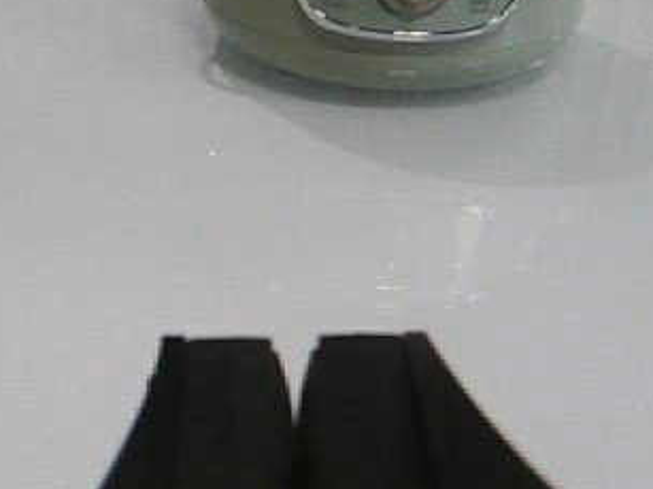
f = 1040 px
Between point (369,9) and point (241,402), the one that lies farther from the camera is point (369,9).
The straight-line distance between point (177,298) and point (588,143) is 10.5 inches.
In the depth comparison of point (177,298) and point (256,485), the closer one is point (256,485).
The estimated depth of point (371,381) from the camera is 4.3 inches.
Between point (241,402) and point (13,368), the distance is 12.5 inches.
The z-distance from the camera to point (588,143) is 23.2 inches.
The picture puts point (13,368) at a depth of 15.8 inches.
